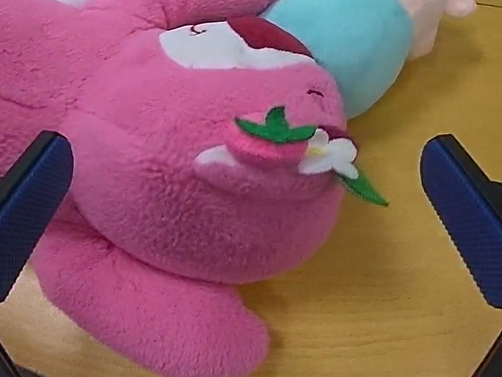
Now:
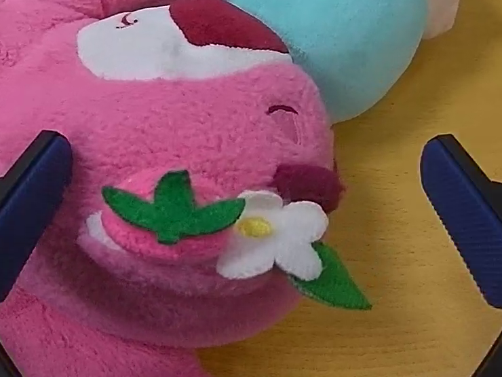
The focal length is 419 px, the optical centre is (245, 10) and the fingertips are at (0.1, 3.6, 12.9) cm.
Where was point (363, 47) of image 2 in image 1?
[364, 60]
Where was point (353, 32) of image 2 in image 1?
[357, 48]
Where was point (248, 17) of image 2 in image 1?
[284, 31]
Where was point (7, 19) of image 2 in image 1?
[95, 24]
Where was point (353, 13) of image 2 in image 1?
[357, 33]
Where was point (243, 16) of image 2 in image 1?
[280, 30]
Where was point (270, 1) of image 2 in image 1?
[296, 21]
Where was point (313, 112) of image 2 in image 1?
[334, 97]
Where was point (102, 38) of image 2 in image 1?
[180, 41]
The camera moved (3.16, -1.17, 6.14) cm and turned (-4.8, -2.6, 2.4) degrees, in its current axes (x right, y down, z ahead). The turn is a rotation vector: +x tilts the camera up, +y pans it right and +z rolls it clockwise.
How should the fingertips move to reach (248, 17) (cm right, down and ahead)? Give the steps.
In image 1: (284, 31)
Lens distortion: small
With the camera's turn undone = (284, 31) rotated by (4.8, 2.6, -2.4) degrees = (303, -6)
Disparity in x = 303 - 248 = 55 px
Pixels from centre = 303 - 245 = 58 px
Depth = (focal length * move right - pixels from centre * move ahead) / disparity = (419 * 3.16 - 58 * 6.14) / 55 = (1324.04 - 356.12) / 55 = 967.92 / 55 = 17.6 cm
Right of the camera = (x - centre x) * depth / focal length = (248 - 245) * 17.6 / 419 = 0.1 cm
Down from the camera = (y - centre y) * depth / focal length = (17 - 10) * 17.6 / 419 = 0.3 cm
Offset = (right, down, depth) - fingertips = (0.1, 0.3, 17.6) - (0.1, 3.6, 12.9) = (0.0, -3.3, 4.7) cm
Between the fingers? no
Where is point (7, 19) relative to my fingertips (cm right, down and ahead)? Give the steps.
In image 1: (95, 24)
Lens distortion: too large to triangulate
Estimated depth ≈ 16.6 cm
Right of the camera ≈ -10.7 cm
Down from the camera ≈ 0.4 cm
Offset = (right, down, depth) - fingertips = (-10.7, 0.4, 16.6) - (0.1, 3.6, 12.9) = (-10.8, -3.2, 3.7) cm
Between the fingers? no
